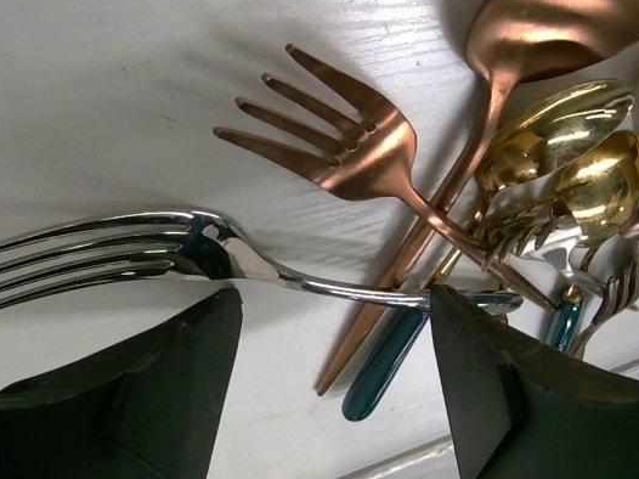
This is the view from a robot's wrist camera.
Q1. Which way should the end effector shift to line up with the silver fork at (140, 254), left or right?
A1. left

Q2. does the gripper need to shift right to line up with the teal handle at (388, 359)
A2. yes

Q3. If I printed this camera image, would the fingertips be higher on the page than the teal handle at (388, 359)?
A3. yes

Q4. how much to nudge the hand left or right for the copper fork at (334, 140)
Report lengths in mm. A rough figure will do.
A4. right 3

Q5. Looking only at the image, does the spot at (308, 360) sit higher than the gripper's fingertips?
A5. no

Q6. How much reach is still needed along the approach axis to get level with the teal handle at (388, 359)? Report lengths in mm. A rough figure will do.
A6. 6

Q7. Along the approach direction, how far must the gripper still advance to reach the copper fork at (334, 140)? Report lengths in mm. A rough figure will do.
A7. 7

